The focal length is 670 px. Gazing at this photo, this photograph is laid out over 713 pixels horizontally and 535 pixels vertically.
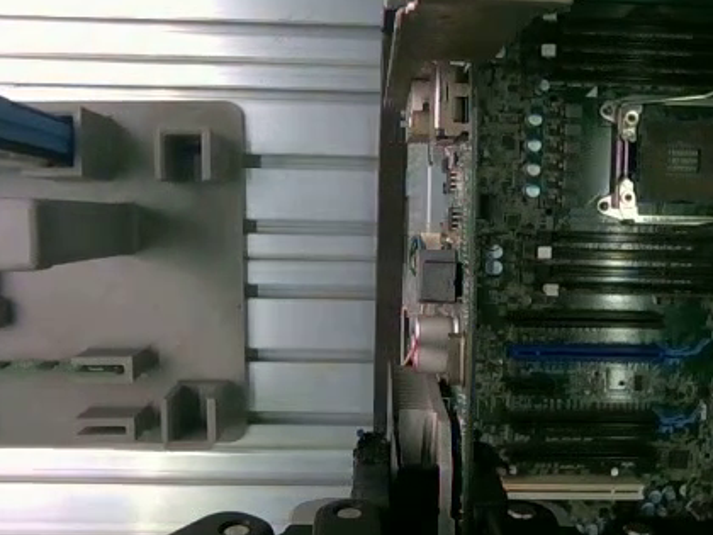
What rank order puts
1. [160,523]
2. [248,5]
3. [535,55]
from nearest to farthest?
[535,55] < [248,5] < [160,523]

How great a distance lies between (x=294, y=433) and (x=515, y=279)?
0.17m

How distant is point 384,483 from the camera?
12.3 centimetres

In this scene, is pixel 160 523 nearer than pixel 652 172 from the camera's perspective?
No

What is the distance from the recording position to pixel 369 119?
1.338 ft

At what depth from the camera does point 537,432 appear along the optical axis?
0.40m

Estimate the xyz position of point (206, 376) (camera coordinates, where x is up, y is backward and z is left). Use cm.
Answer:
(-6.7, -41.7, 9.2)

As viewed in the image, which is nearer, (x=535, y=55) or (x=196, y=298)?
(x=535, y=55)

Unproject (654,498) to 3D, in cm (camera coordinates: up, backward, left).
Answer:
(-13.9, -39.3, -17.9)

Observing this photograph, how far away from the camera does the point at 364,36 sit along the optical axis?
40.4 centimetres

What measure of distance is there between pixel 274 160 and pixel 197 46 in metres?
0.08

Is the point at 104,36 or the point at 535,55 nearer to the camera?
the point at 535,55

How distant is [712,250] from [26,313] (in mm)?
416

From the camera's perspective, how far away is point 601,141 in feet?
1.26

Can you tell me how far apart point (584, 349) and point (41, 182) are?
33.9 centimetres

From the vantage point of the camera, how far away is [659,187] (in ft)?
1.26

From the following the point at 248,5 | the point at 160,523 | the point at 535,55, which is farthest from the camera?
the point at 160,523

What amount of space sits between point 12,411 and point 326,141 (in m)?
0.25

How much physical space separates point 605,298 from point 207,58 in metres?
0.28

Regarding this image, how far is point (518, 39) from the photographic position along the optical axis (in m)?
0.38

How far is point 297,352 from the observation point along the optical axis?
0.42 meters

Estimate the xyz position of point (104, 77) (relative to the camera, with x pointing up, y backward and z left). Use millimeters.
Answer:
(115, -410, 152)

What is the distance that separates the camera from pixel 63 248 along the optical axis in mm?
296
